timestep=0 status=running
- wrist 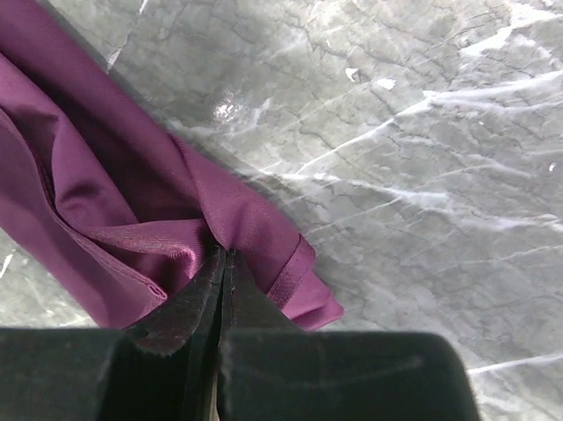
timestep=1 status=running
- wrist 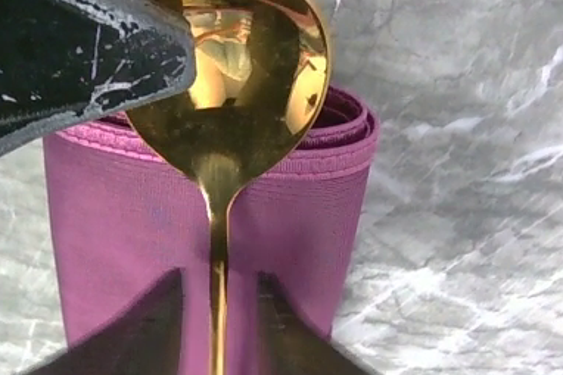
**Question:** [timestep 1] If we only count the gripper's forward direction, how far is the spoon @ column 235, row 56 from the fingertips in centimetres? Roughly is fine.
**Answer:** 1 cm

